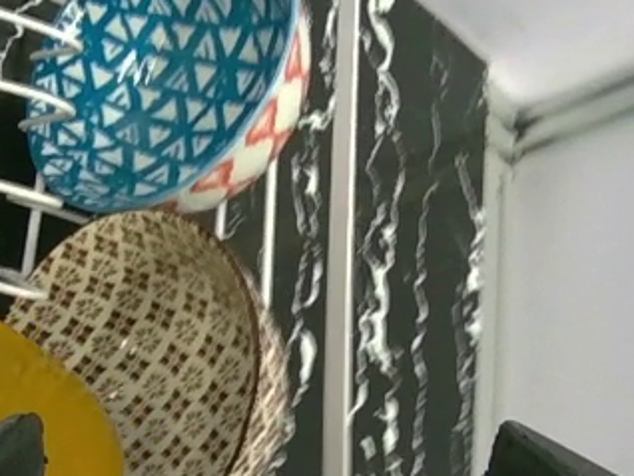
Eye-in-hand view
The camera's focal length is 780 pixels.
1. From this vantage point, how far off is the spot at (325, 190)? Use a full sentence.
In this image, the depth of the spot at (325, 190) is roughly 18.0 in.
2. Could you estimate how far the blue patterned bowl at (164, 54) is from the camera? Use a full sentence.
Relative to the camera, the blue patterned bowl at (164, 54) sits at a depth of 13.0 in.
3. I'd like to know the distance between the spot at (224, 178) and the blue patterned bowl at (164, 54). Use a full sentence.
Between the spot at (224, 178) and the blue patterned bowl at (164, 54), the distance is 3.8 in.
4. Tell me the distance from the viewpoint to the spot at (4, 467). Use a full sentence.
The depth of the spot at (4, 467) is 4.8 in.
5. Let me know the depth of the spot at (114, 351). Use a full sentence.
The camera sees the spot at (114, 351) at a depth of 10.6 in.
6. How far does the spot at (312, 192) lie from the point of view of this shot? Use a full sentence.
The depth of the spot at (312, 192) is 17.6 in.
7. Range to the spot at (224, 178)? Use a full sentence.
The z-distance from the camera to the spot at (224, 178) is 10.1 in.
